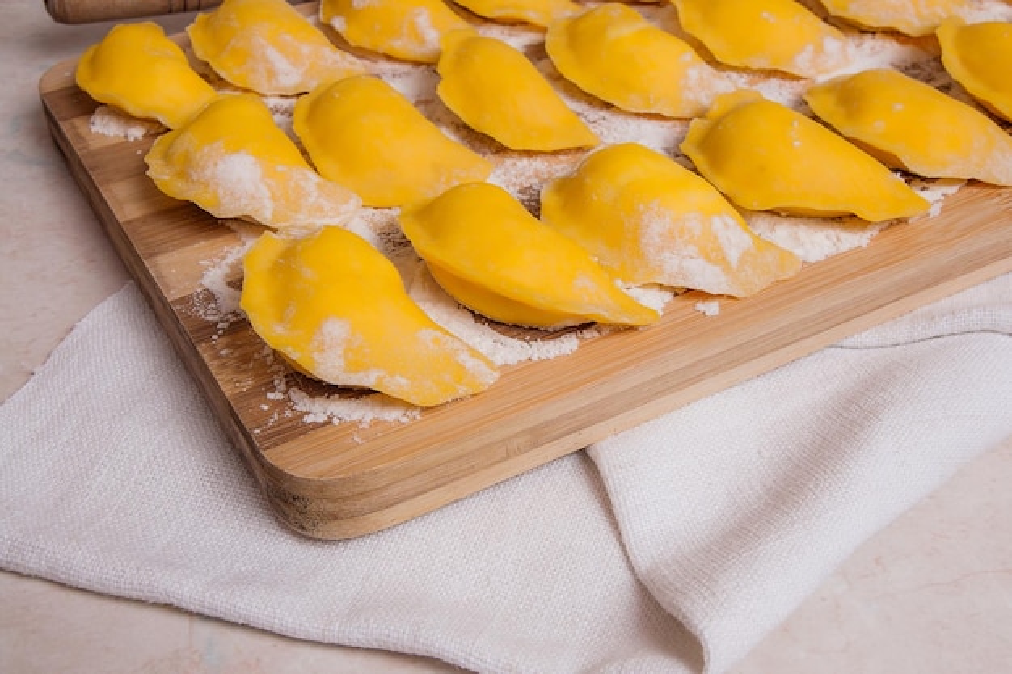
Prompt: What is the distance between the camera and the yellow dumpling at column 514, row 264?
Response: 54.2 centimeters.

Prompt: Nearer to camera: the point at column 702, row 283, or the point at column 455, row 62?
Response: The point at column 702, row 283.

Prompt: Report the depth value at the point at column 84, row 259.
Response: 62.8 centimeters.

Prompt: depth from camera for the point at column 354, row 209
Response: 59.4 centimeters.

Prompt: Report the point-to-point distance between the point at column 702, row 283 and the yellow dumpling at column 514, row 264.
Response: 6.0 centimeters.

